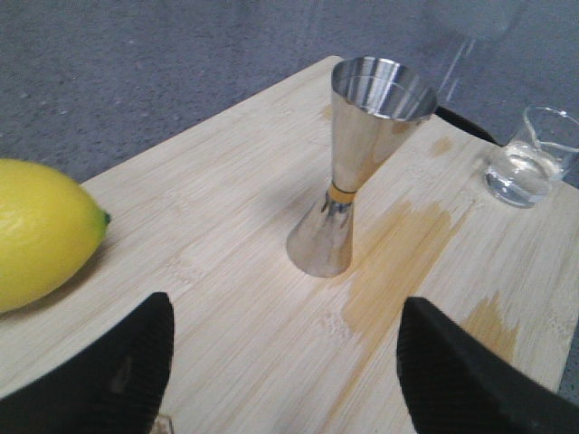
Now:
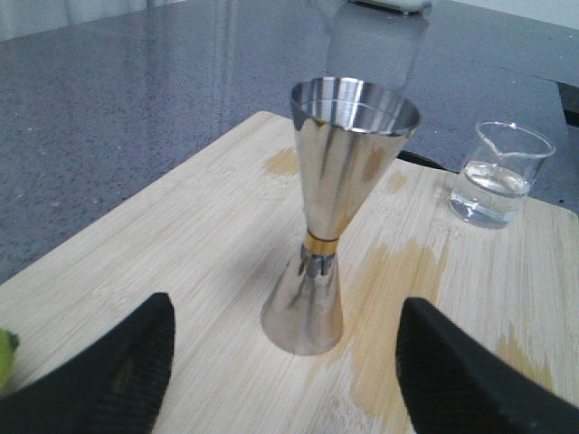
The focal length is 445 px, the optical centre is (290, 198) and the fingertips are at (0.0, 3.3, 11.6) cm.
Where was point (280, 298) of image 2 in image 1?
[303, 229]
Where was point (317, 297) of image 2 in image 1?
[331, 234]
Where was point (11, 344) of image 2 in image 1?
[106, 220]
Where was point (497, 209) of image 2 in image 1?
[529, 190]
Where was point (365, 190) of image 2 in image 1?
[381, 161]
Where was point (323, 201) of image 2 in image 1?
[345, 162]
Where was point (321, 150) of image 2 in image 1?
[348, 124]
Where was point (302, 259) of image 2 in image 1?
[325, 202]
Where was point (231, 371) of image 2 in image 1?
[255, 273]
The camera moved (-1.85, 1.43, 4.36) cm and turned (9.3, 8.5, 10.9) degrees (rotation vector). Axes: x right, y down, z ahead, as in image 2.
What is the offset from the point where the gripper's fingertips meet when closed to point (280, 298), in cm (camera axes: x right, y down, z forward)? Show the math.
Match in image 1: (303, 229)
Lens distortion: small
With the camera's turn undone = (303, 229) rotated by (-9.3, -8.5, -10.9) degrees = (249, 306)
Parallax in x = 249 - 280 = -31 px
Pixels from centre = 249 - 290 = -41 px
Depth = (focal length * move right - pixels from centre * move ahead) / parallax = (445 * (-1.85) - (-41) * 4.36) / (-31) = (-823.25 - (-178.76)) / (-31) = -644.49 / (-31) = 20.8 cm
Right of the camera = (x - centre x) * depth / focal length = (280 - 290) * 20.8 / 445 = -0.5 cm
Down from the camera = (y - centre y) * depth / focal length = (298 - 198) * 20.8 / 445 = 4.7 cm
From the fingertips = (right, down, depth) - fingertips = (-0.5, 4.7, 20.8) - (0.0, 3.3, 11.6) = (-0.5, 1.4, 9.2) cm
Between the fingers? no
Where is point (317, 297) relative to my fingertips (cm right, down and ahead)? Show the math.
Match in image 1: (331, 234)
Lens distortion: small
With the camera's turn undone = (331, 234) rotated by (-9.3, -8.5, -10.9) degrees = (278, 305)
Parallax in x = 278 - 317 = -39 px
Pixels from centre = 278 - 290 = -12 px
Depth = (focal length * move right - pixels from centre * move ahead) / parallax = (445 * (-1.85) - (-12) * 4.36) / (-39) = (-823.25 - (-52.32)) / (-39) = -770.93 / (-39) = 19.8 cm
Right of the camera = (x - centre x) * depth / focal length = (317 - 290) * 19.8 / 445 = 1.2 cm
Down from the camera = (y - centre y) * depth / focal length = (297 - 198) * 19.8 / 445 = 4.4 cm
From the fingertips = (right, down, depth) - fingertips = (1.2, 4.4, 19.8) - (0.0, 3.3, 11.6) = (1.2, 1.1, 8.2) cm
Between the fingers? no
